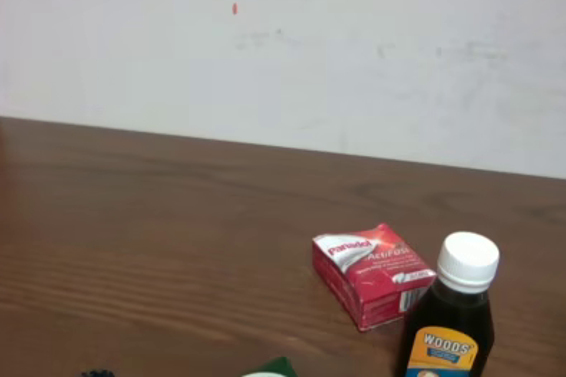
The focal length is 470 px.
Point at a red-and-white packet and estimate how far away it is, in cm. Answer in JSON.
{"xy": [376, 274], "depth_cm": 34.3}
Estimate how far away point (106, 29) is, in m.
0.569
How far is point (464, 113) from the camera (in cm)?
56.7
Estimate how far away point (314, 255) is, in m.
0.387
